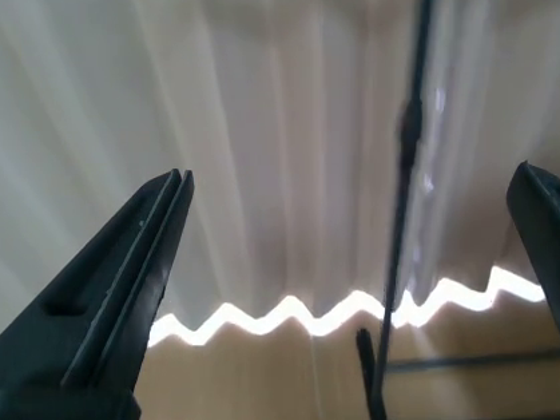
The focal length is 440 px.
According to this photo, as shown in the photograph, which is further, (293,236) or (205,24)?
(293,236)

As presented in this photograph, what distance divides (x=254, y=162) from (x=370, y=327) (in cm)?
58.9

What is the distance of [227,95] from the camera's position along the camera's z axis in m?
0.71

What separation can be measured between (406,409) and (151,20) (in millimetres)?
953

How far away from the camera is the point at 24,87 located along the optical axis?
684 millimetres

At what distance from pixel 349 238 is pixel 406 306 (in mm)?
340

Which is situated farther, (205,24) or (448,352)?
(448,352)

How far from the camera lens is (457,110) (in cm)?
73.9

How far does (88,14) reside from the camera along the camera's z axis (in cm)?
61.4

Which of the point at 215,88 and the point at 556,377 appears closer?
the point at 215,88

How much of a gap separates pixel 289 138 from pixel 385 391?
668 mm

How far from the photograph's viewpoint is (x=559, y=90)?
0.72 m

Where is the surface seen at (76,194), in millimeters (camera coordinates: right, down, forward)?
(-375, -29, 836)

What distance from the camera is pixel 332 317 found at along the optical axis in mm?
1152

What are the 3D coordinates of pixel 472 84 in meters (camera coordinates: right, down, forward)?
(0.328, -0.214, 0.706)

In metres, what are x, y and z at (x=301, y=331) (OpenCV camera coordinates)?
(0.059, 0.322, 1.162)

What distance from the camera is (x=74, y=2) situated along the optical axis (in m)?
0.60

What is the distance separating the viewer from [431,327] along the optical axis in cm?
111.5

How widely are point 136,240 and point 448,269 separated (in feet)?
3.33

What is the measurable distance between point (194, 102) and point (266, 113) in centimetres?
11.8

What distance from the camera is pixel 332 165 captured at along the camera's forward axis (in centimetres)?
80.8
